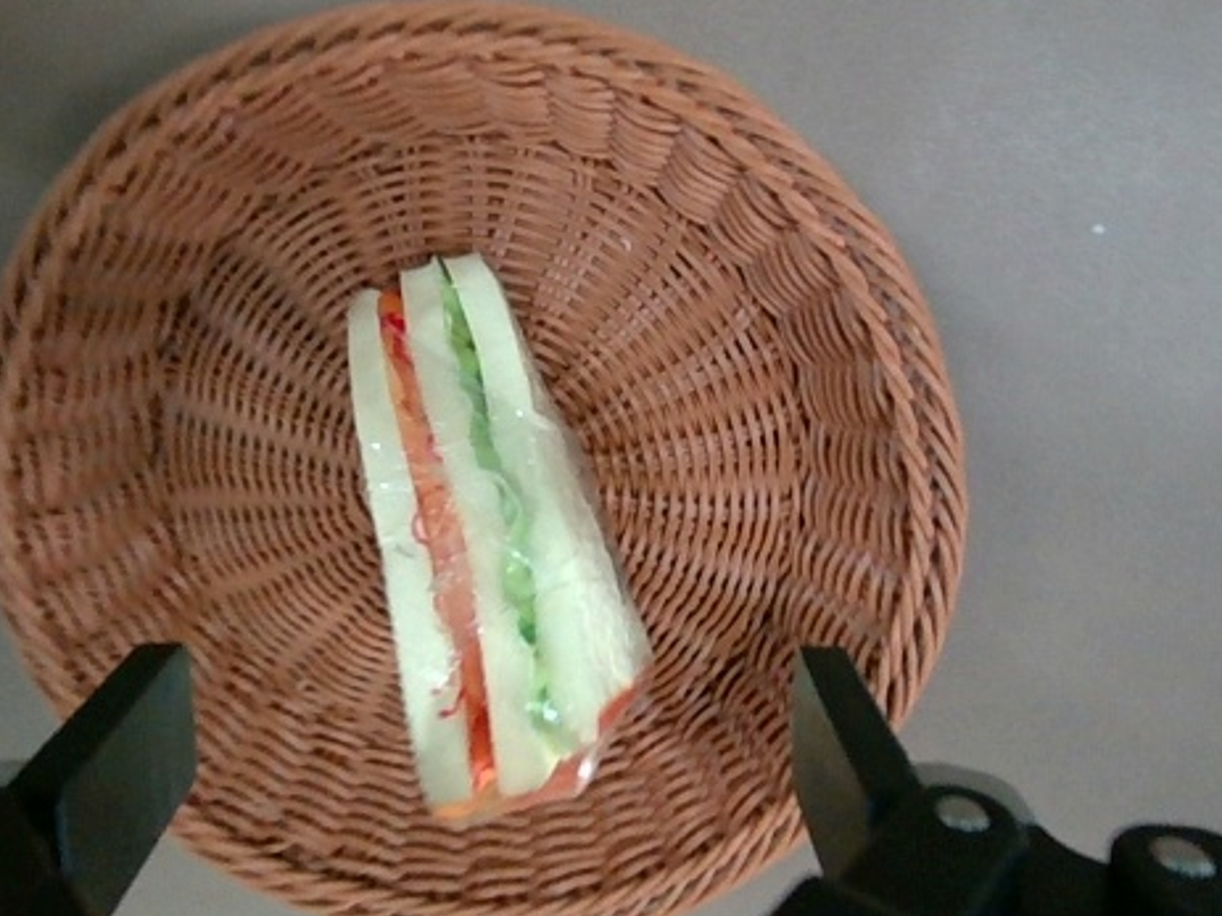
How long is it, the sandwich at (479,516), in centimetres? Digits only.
15.0
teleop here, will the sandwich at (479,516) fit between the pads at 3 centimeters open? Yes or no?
No.
